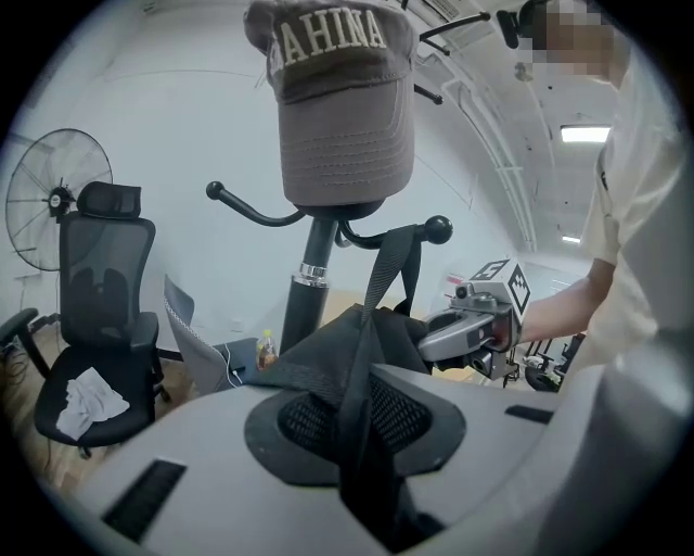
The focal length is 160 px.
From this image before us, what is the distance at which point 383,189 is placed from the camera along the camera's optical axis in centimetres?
10.4

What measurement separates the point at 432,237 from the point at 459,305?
16.3 centimetres

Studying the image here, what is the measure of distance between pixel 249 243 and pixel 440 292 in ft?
7.034

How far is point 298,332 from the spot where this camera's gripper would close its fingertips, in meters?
0.108

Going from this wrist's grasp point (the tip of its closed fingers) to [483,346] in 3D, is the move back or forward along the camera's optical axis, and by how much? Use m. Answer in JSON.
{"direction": "forward", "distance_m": 0.065}

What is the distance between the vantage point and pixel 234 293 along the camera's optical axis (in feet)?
3.102

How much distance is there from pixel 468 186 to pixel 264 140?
248.8 cm

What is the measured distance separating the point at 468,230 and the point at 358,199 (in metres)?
2.643

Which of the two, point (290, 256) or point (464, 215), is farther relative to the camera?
point (464, 215)

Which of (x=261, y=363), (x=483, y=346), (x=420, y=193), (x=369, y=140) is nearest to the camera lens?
(x=369, y=140)

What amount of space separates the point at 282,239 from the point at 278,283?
301 mm

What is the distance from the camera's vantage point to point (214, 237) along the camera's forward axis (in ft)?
2.706

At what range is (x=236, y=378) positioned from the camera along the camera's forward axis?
55.4cm

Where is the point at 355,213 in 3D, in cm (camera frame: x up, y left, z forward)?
(5.6, -0.6, 13.2)

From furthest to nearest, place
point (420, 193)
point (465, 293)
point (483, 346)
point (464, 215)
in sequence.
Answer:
1. point (464, 215)
2. point (420, 193)
3. point (465, 293)
4. point (483, 346)

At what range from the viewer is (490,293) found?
7.00 inches

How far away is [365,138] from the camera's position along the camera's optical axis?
85 millimetres

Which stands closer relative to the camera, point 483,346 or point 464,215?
point 483,346

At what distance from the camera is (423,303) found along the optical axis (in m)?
1.886

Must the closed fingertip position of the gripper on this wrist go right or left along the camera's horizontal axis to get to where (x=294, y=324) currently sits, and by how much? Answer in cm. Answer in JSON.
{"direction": "left", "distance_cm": 7.4}

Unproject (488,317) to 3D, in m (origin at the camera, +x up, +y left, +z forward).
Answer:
(-0.046, -0.169, 0.159)

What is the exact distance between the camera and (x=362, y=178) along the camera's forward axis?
0.323 feet

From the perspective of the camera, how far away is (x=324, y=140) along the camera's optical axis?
3.45 inches

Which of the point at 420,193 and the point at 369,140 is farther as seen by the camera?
the point at 420,193

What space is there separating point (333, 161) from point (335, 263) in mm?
1146

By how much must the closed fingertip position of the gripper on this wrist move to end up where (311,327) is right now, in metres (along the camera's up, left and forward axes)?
(-0.006, 0.054, 0.086)

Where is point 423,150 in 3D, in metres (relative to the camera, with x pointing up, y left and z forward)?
(1.342, -0.780, 1.354)
